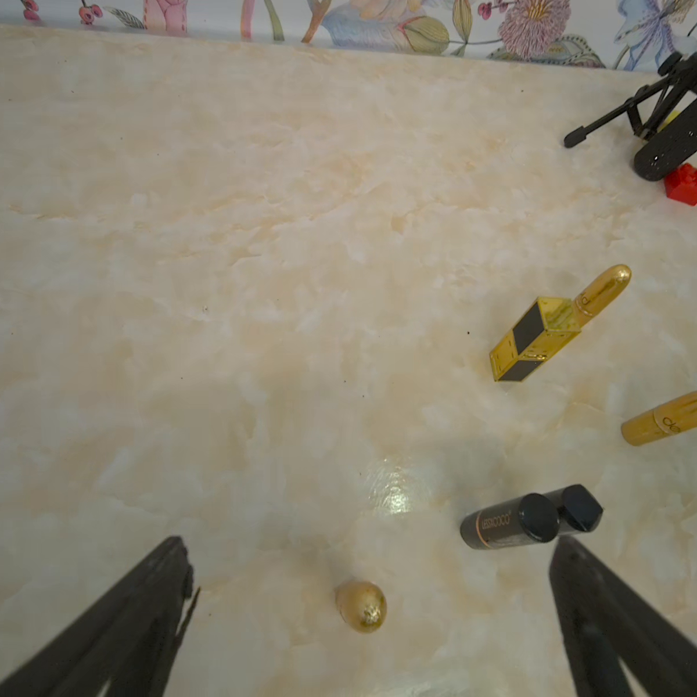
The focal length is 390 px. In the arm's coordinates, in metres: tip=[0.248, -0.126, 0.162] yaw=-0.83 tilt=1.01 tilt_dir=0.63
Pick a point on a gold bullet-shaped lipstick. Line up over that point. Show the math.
Gold bullet-shaped lipstick: pixel (687, 412)
Where the gripper would land: (329, 574)
Gap right in the image ≈ 0.213 m
Gap up in the image ≈ 0.079 m
Image right, in the arm's axes = (cos(yaw), sin(yaw)) = (cos(-0.83), sin(-0.83)) = (0.675, -0.738)
Image up, in the arm's axes = (-sin(yaw), cos(yaw)) = (0.738, 0.675)
Move = gap right × image right + gap up × image up = 0.213 × (0.675, -0.738) + 0.079 × (0.738, 0.675) = (0.202, -0.104) m
Goal = tip + move = (0.248, -0.126) + (0.202, -0.104) = (0.450, -0.230) m
Length of the move = √(0.202² + (-0.104)²) = 0.227 m
Lined up to begin with (within 0.02 m)? 0.227 ≥ 0.02, so no
